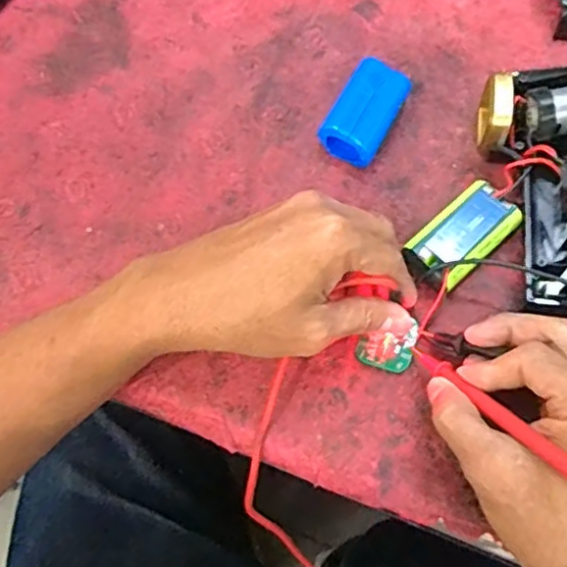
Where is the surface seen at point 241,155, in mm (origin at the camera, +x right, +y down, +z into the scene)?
(-26, -80, 410)

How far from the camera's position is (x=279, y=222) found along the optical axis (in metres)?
0.301

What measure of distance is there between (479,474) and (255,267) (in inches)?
5.38

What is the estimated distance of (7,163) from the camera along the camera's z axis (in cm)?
40.6

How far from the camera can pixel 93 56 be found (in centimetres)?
44.7

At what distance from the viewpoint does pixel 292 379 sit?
1.147 ft

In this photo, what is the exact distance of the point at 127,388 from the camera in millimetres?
359

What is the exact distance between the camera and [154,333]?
0.969 feet

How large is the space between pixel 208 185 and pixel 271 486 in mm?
722

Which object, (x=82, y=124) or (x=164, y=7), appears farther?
(x=164, y=7)

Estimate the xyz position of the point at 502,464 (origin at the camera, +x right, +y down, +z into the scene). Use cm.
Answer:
(9.7, 8.0, 28.4)

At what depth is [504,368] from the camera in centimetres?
30.0

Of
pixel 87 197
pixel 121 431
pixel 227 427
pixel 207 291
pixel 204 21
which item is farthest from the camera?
pixel 121 431

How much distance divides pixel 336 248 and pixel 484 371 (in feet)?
0.306

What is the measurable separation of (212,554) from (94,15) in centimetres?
44.3

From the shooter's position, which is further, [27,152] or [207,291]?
[27,152]

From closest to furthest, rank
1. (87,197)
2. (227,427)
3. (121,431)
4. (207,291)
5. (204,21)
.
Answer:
1. (207,291)
2. (227,427)
3. (87,197)
4. (204,21)
5. (121,431)

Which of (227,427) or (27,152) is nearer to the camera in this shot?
(227,427)

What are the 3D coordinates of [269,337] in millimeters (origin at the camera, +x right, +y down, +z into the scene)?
(-7, 25, 300)

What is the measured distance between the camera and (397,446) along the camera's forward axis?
13.41 inches

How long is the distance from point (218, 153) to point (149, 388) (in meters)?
0.154

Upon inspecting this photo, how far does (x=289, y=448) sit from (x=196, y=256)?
114mm

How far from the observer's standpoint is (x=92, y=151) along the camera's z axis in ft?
1.370
